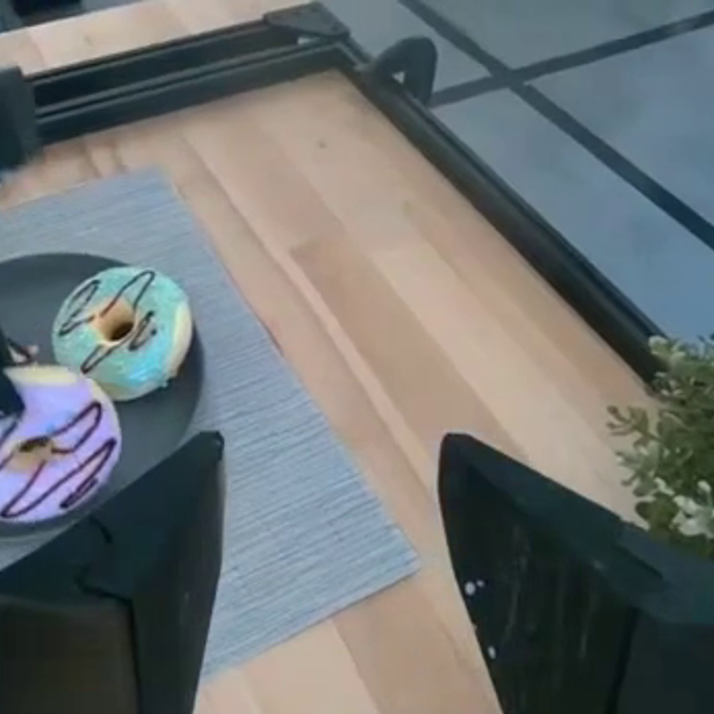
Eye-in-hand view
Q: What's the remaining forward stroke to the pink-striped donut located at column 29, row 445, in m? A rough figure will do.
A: Estimated 0.19 metres.
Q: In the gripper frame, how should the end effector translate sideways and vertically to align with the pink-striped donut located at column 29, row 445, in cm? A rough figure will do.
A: Go 12 centimetres left and 9 centimetres down.
